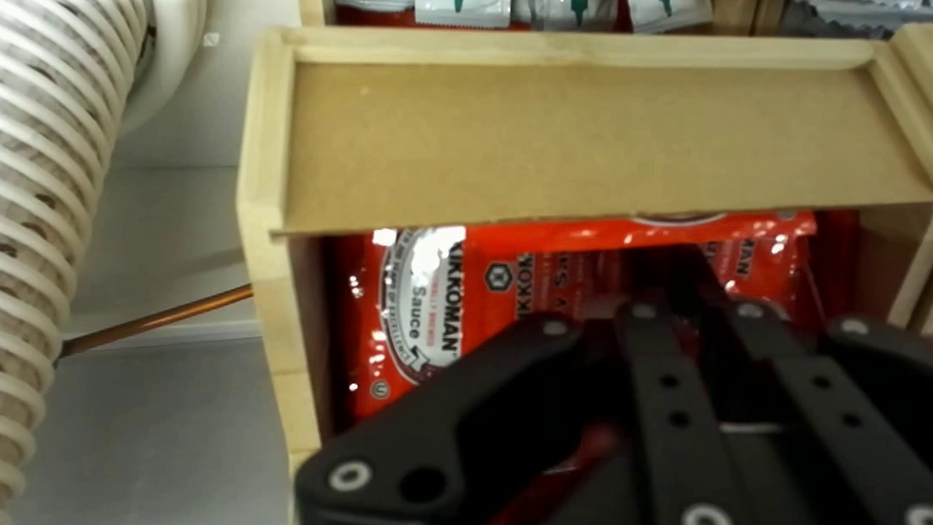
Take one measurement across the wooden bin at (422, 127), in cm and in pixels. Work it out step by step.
True size ≈ 16.4 cm
Opposite edges: (247, 258), (921, 98)
Size in pixels = √((921 − 247)² + (258 − 98)²) = 693 px
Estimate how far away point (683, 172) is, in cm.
14.0
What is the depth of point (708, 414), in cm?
9.0
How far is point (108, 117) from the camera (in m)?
0.20
